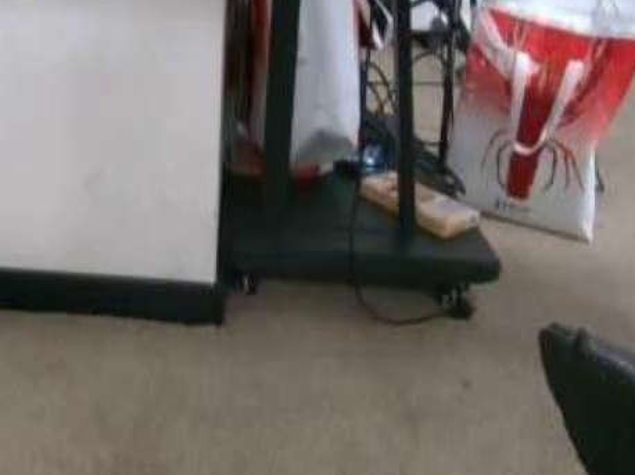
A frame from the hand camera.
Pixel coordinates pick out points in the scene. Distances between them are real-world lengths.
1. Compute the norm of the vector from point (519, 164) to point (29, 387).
95 cm.
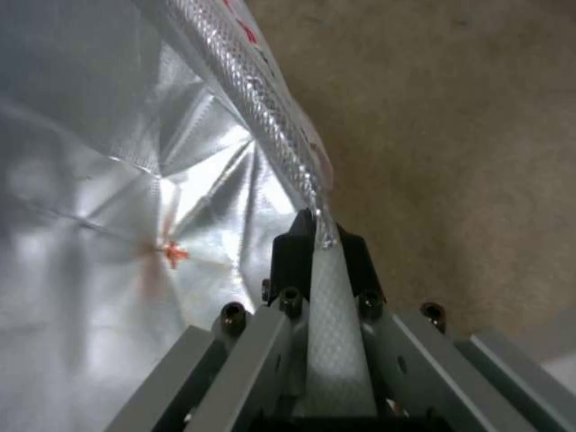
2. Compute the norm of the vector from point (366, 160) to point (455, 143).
14 cm.
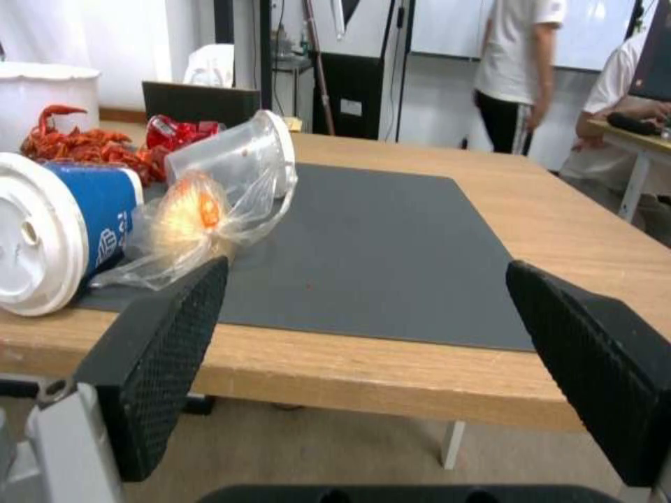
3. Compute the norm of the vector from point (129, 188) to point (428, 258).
30 cm.
